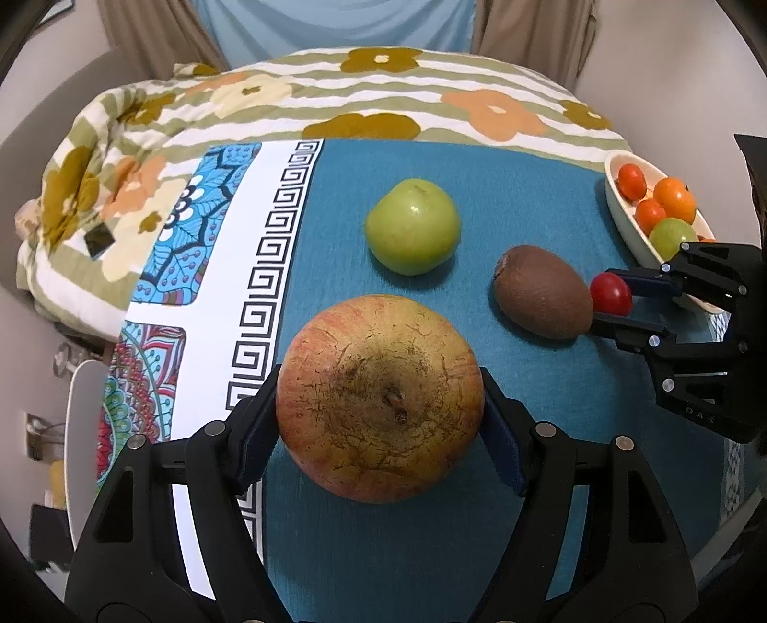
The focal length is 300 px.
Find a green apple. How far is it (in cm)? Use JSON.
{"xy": [411, 232], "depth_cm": 14.2}
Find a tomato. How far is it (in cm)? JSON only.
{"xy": [609, 293], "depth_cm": 13.7}
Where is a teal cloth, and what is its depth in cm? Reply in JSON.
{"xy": [360, 542], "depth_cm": 10.5}
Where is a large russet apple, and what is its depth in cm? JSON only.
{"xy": [378, 398], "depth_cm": 7.6}
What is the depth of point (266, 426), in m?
0.079
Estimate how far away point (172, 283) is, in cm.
17.1
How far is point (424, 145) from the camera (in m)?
0.247
